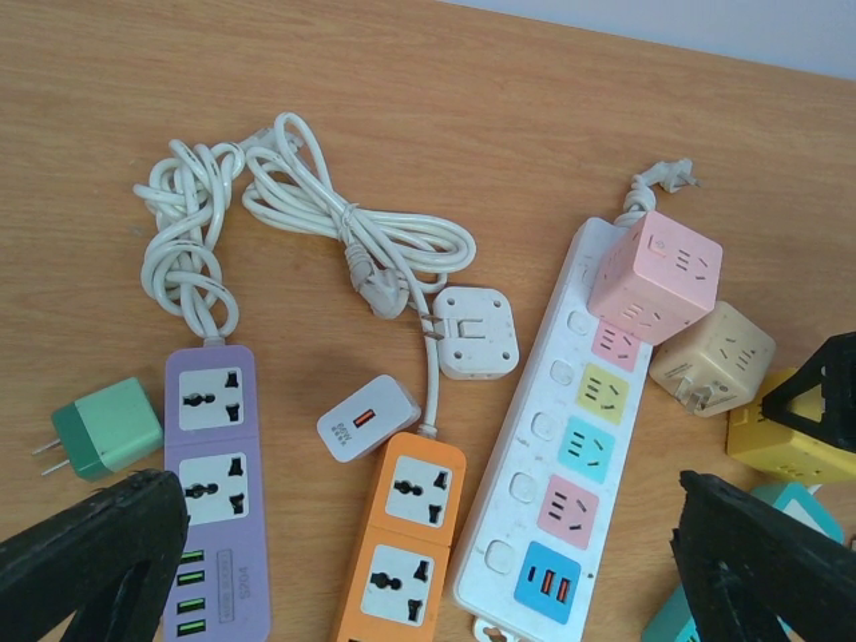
Sweeping your eyes left to right across the picture, which one do you see second, the white square adapter seen at (381, 408) or the green charger seen at (109, 428)?
=> the white square adapter
Because of the green charger seen at (109, 428), which side of the frame is the safe lane, right or left?
=> right
